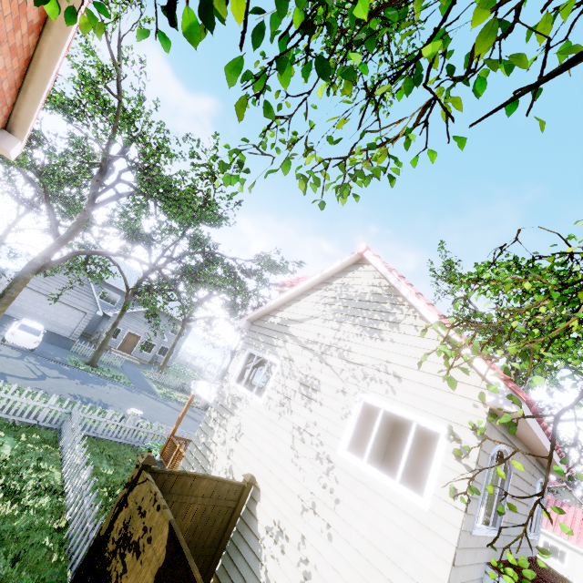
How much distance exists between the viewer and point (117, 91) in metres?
12.1

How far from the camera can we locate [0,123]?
17.2ft

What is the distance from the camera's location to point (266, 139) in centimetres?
584

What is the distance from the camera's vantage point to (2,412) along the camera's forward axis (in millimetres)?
9555

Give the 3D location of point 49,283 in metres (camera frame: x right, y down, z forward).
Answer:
(-19.47, -0.62, 23.47)

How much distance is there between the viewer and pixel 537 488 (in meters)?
9.66

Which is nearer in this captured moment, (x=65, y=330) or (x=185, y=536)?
(x=185, y=536)

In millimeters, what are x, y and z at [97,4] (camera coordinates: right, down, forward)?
(-1550, -2301, 2334)

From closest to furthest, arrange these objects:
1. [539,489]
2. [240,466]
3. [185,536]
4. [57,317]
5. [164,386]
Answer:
[185,536], [240,466], [539,489], [57,317], [164,386]

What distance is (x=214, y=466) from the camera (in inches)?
343

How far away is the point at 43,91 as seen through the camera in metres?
5.00

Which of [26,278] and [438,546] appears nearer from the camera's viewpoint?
[438,546]

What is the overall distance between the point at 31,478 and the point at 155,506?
5421mm

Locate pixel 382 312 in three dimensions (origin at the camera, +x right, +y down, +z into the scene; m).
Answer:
(2.36, 0.56, 7.61)

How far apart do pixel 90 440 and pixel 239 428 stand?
6.50m

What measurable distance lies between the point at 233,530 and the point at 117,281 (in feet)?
109

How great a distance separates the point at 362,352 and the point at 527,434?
3.54 m

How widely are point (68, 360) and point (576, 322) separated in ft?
86.2

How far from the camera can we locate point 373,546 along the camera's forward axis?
5176mm

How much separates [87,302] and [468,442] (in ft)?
94.8

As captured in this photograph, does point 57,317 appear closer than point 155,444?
No

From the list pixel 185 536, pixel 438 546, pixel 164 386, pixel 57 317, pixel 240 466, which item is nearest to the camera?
pixel 438 546

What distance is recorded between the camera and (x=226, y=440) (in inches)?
352
